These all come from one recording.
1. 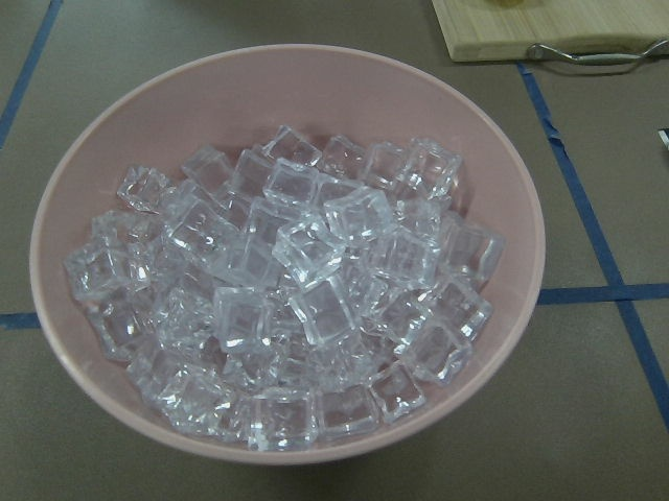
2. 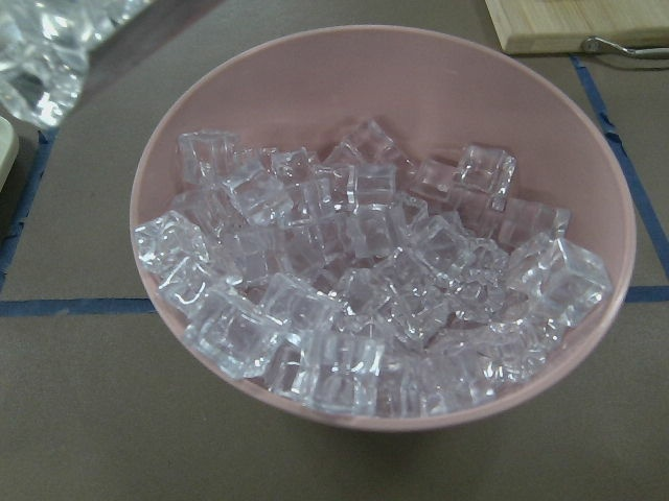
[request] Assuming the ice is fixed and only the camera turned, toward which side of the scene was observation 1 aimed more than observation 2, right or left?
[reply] left
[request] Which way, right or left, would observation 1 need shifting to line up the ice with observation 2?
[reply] left
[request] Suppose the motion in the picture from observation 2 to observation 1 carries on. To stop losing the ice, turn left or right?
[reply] right
